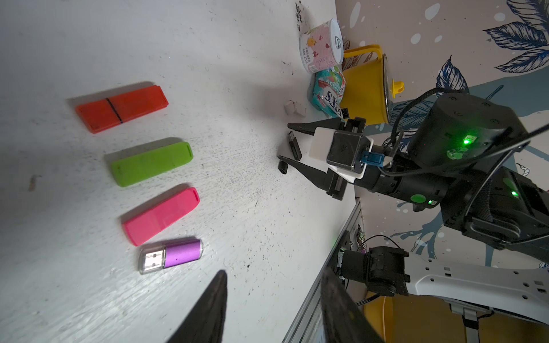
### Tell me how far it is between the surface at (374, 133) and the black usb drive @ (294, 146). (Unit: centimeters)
about 45 centimeters

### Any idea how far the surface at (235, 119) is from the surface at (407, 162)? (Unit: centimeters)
about 21 centimeters

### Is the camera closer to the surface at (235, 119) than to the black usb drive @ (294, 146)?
yep

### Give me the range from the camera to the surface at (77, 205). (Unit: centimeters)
about 12 centimeters

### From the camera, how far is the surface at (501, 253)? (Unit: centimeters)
about 54 centimeters

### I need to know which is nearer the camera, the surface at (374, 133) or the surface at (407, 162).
the surface at (407, 162)

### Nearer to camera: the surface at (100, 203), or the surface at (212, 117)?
the surface at (100, 203)

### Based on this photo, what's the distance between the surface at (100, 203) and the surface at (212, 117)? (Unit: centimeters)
about 11 centimeters

